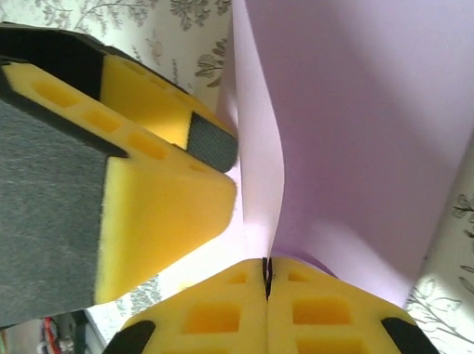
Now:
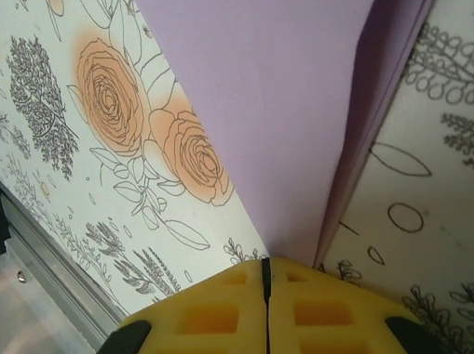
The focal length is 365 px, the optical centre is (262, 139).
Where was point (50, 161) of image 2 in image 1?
hidden
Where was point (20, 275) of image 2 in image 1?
out of view
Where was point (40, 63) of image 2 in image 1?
hidden
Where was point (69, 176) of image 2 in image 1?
hidden
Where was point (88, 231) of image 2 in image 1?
out of view
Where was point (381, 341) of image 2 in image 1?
on the gripper
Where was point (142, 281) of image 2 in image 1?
out of view
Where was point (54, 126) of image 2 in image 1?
hidden
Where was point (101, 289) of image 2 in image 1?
out of view
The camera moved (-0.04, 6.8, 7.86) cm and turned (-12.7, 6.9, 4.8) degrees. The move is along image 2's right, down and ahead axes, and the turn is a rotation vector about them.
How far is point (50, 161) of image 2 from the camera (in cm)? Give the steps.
Match in image 1: hidden, so can't triangulate
Estimated depth ≈ 16.9 cm
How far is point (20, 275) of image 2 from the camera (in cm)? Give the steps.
Match in image 1: out of view, so can't triangulate
Estimated depth ≈ 28.1 cm
